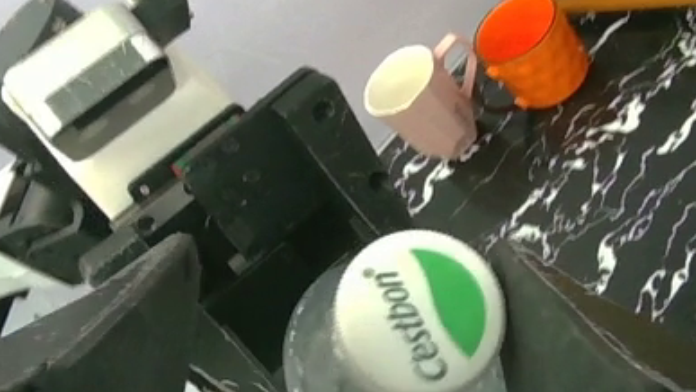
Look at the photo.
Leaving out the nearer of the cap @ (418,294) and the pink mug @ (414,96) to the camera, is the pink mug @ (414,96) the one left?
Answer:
Yes
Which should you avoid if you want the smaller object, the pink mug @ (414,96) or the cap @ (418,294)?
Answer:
The pink mug
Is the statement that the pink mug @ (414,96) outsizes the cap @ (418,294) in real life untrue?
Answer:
No
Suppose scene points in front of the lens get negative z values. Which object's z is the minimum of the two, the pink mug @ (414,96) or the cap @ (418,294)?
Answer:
The pink mug
